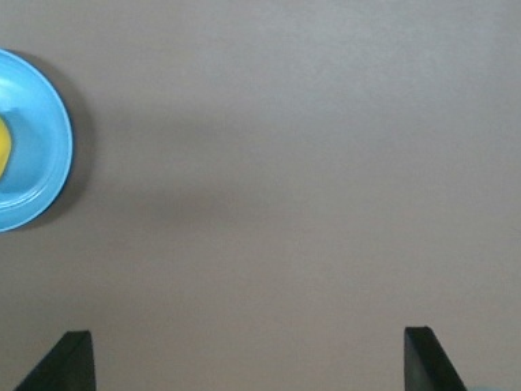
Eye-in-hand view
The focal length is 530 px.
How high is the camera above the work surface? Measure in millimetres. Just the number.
578
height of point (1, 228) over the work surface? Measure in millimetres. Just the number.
26
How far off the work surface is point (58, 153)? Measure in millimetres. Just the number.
16
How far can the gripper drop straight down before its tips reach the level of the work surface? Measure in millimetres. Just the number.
422
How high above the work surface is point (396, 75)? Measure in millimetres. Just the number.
0
